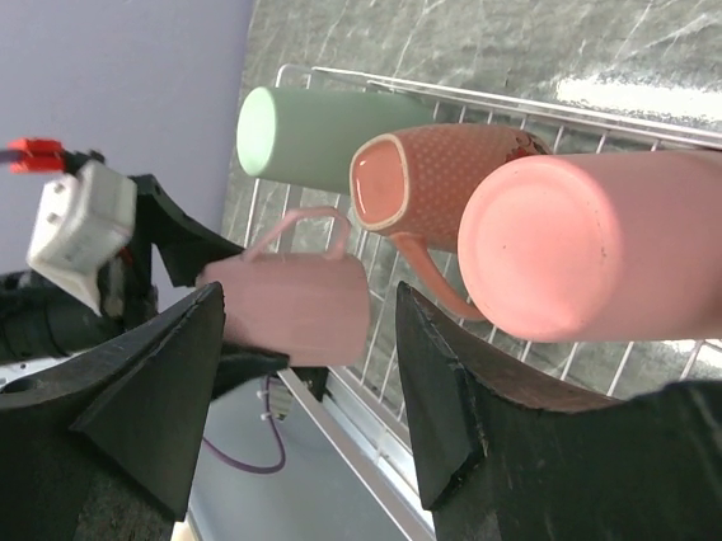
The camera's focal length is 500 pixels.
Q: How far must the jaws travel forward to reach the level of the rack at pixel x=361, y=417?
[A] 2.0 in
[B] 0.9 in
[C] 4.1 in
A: [C] 4.1 in
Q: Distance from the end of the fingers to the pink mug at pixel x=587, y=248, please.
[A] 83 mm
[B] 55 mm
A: [A] 83 mm
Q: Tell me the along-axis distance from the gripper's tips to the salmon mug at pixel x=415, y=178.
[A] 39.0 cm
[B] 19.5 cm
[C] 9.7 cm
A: [C] 9.7 cm
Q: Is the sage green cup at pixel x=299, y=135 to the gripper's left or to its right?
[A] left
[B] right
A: [A] left
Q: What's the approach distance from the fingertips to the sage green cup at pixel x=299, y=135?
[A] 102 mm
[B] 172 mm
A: [B] 172 mm
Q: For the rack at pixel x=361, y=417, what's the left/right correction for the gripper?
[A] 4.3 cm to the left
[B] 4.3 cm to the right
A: [B] 4.3 cm to the right
